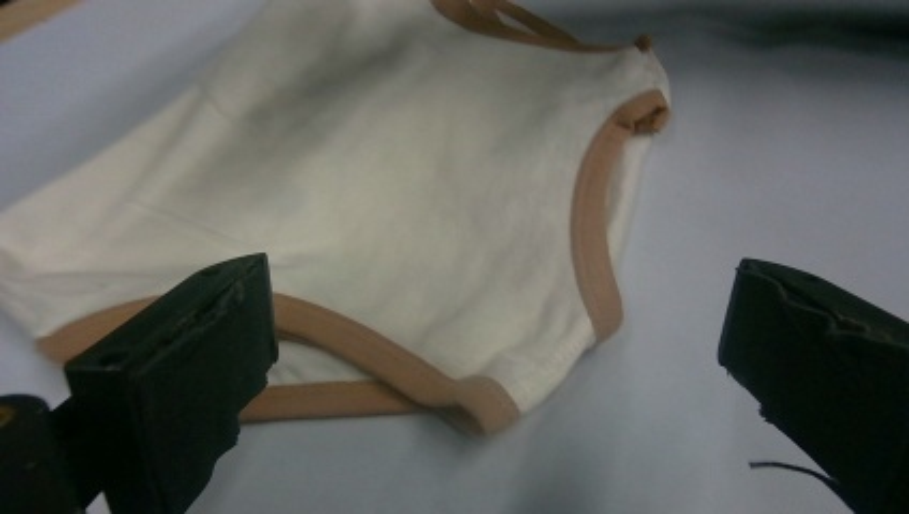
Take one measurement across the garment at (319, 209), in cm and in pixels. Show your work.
Actual span ≈ 24.7 cm
Opposite edges: (29, 196), (627, 223)
Span in the image = √((627 − 29)² + (223 − 196)²) = 599 px
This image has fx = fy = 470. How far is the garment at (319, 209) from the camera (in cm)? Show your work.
Depth = focal length × actual span ÷ span in the image = 470 × 24.7 ÷ 599 = 19.4 cm
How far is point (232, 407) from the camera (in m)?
0.071
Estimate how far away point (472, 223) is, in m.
0.182
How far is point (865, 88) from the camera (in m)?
0.235
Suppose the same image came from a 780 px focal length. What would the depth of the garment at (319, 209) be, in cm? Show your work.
Depth = focal length × actual span ÷ span in the image = 780 × 24.7 ÷ 599 = 32.2 cm
